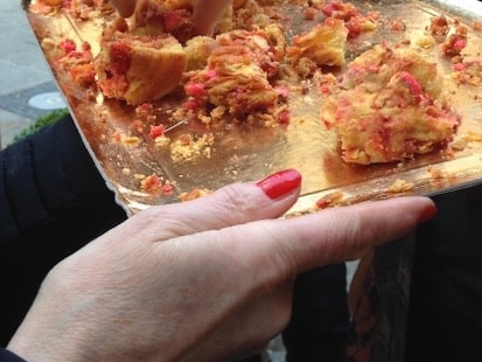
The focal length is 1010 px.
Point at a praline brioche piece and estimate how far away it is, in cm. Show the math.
Location: (390, 108)
Endpoints: (323, 120), (445, 97)
Size in the image = √((445 - 323)² + (120 - 97)²) = 124 px
Actual size ≈ 6.2 cm
Depth = focal length · actual size / size in the image = 1010 · 6.2 / 124 = 50.5 cm
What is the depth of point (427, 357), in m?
0.61
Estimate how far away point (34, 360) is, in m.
0.37
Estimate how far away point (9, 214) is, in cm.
51.3
